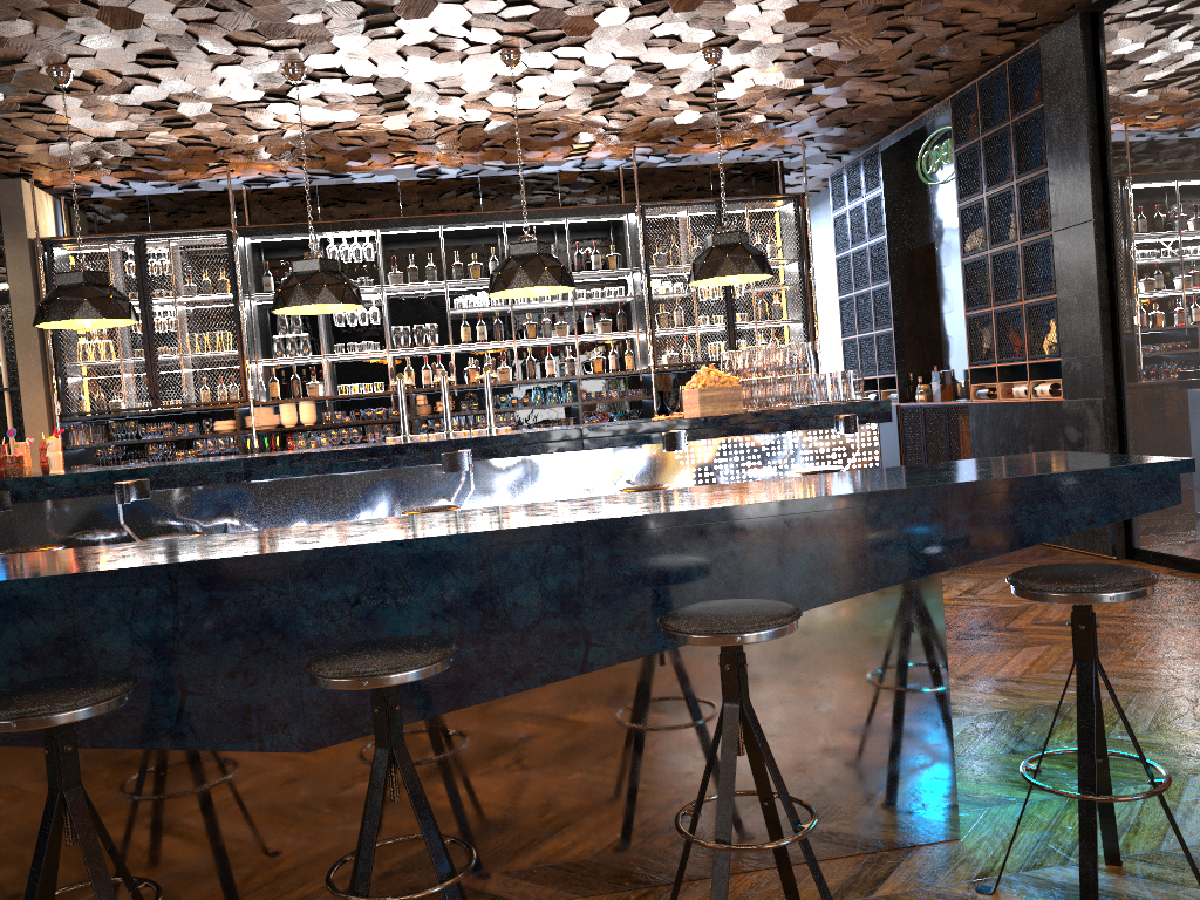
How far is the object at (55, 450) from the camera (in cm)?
630.0
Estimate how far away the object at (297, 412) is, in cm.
914.3
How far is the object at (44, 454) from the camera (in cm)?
640.2
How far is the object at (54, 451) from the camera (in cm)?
618.2
